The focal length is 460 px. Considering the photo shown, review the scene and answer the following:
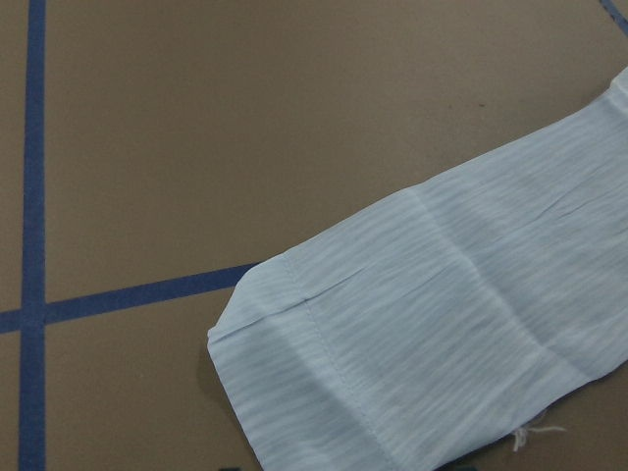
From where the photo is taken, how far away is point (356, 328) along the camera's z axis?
0.209 meters

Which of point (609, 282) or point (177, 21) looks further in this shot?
point (177, 21)

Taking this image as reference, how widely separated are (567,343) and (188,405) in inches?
6.88

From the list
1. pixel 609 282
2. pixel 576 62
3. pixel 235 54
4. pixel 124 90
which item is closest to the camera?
pixel 609 282

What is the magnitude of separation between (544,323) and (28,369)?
0.761 feet

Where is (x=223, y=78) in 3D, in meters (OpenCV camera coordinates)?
(-0.054, -0.095, 0.271)

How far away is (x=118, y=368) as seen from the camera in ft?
0.637

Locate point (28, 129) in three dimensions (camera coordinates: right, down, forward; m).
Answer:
(-0.153, -0.059, 0.244)

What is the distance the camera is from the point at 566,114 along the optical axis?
0.928 ft

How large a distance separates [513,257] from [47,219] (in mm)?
233

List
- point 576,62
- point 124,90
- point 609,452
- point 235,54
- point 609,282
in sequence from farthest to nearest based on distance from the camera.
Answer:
point 576,62
point 235,54
point 124,90
point 609,282
point 609,452

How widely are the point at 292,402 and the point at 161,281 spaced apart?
82 millimetres

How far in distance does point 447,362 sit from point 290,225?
3.90 inches

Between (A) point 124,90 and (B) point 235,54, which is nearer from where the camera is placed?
(A) point 124,90

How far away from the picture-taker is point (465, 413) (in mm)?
197

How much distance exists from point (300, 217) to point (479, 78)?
0.154 m

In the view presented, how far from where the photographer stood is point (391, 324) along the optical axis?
212mm

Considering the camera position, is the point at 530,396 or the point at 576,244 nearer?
the point at 530,396

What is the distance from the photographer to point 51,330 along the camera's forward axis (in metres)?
0.199

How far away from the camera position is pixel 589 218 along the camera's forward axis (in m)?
0.249

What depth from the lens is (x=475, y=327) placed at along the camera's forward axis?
215mm

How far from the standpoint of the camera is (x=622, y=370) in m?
0.212

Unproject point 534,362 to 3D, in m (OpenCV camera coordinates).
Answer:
(0.101, 0.057, 0.210)
